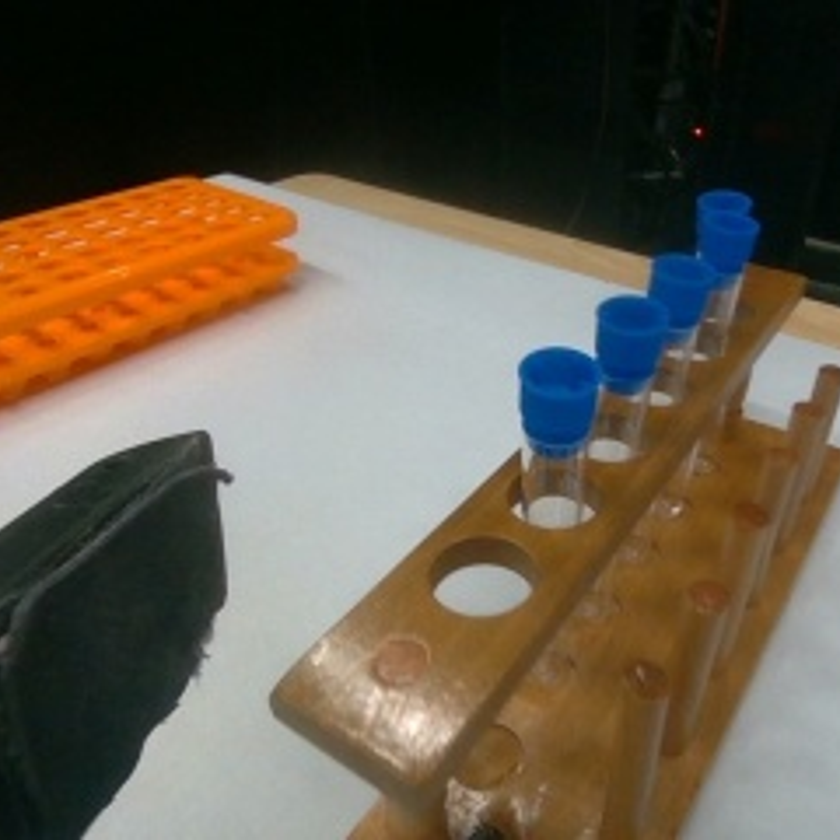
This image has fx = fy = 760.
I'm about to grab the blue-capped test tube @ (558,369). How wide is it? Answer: 0.012 metres
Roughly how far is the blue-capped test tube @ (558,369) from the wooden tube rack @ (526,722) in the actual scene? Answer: 0.108 metres
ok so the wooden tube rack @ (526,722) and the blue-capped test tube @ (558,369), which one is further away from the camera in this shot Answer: The wooden tube rack
